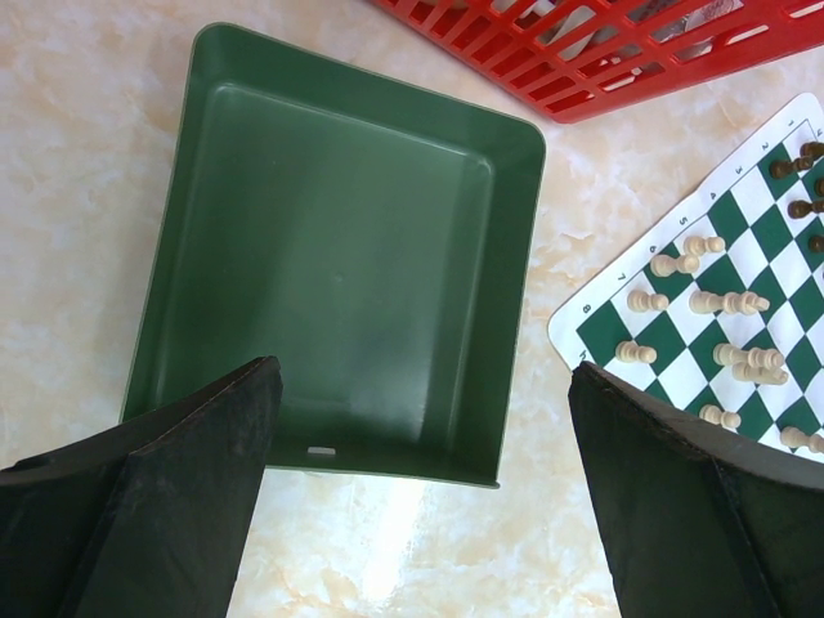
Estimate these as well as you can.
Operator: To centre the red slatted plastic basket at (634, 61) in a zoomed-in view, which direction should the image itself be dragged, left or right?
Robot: left
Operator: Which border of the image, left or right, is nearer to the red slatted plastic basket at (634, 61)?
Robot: right
